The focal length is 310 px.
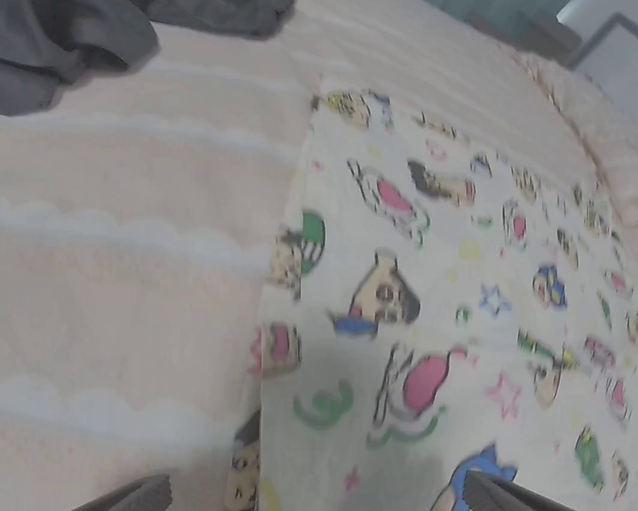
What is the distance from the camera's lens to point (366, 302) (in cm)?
14.2

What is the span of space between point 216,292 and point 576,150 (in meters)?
0.794

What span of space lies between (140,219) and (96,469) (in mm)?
107

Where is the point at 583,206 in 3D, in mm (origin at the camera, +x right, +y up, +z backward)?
(391, 93, -387)

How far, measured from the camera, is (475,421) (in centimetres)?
12.2

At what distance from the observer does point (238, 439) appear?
0.319ft

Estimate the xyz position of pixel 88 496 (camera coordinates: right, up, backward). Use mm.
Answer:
(-80, -76, -68)

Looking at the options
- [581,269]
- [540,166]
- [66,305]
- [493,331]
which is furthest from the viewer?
[540,166]

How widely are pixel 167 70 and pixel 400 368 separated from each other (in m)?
0.252

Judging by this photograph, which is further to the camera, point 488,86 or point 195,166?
point 488,86

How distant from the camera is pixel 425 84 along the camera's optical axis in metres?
0.350

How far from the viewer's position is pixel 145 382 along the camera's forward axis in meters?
0.098

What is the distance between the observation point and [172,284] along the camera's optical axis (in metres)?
0.123

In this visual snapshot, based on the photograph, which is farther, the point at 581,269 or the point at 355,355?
the point at 581,269

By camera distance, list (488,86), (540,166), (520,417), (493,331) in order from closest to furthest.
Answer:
(520,417) → (493,331) → (540,166) → (488,86)

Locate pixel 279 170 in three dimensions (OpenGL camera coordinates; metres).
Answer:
(-0.022, 0.049, -0.180)

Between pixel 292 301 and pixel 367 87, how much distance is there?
24.0 centimetres

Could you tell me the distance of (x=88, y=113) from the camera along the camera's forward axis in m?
0.164

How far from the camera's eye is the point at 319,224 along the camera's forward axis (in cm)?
16.4

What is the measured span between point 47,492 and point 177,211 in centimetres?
12.9

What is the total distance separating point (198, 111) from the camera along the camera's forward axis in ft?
0.620

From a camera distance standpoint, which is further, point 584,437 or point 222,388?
point 584,437

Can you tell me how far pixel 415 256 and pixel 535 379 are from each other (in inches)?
4.17
